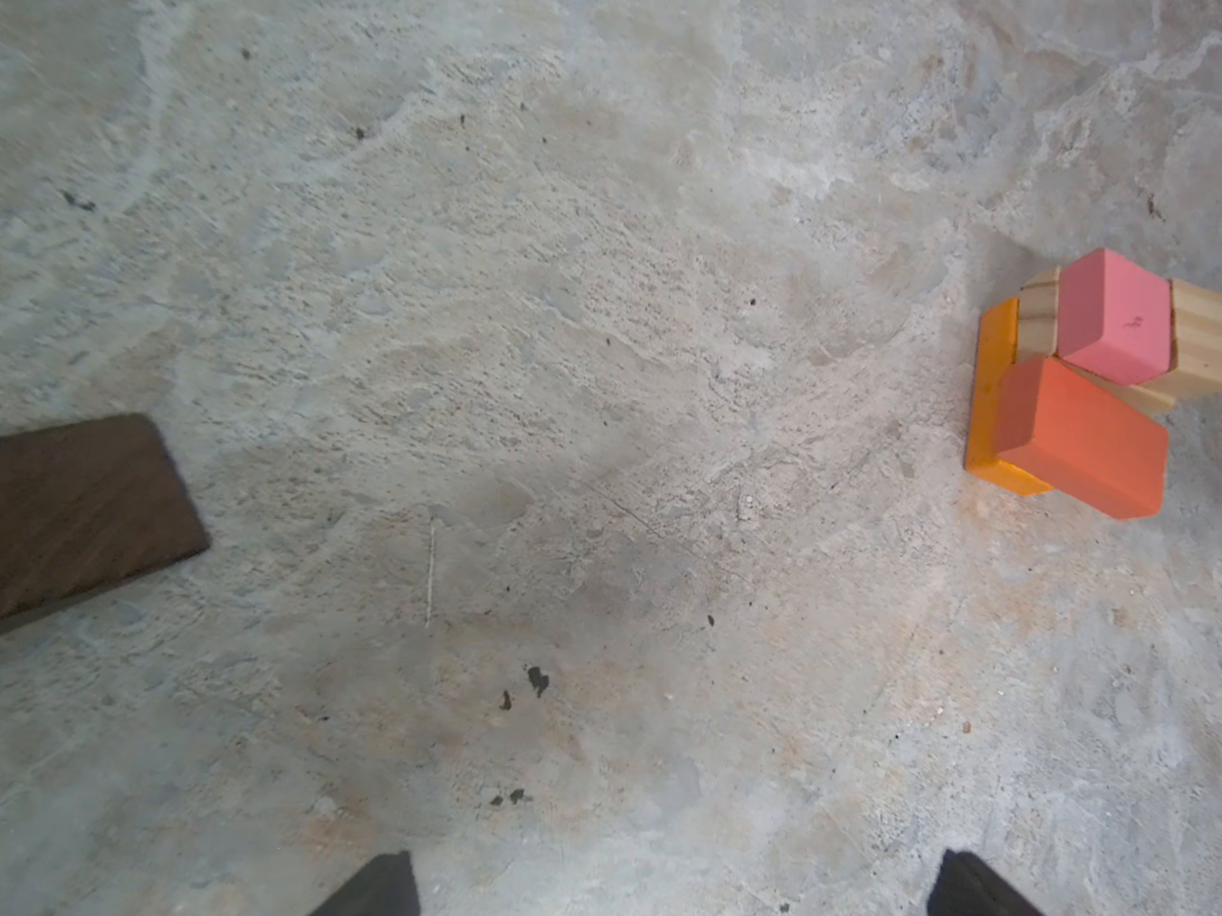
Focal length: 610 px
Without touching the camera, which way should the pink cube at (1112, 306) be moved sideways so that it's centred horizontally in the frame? left
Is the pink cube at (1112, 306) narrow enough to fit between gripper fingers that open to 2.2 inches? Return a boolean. true
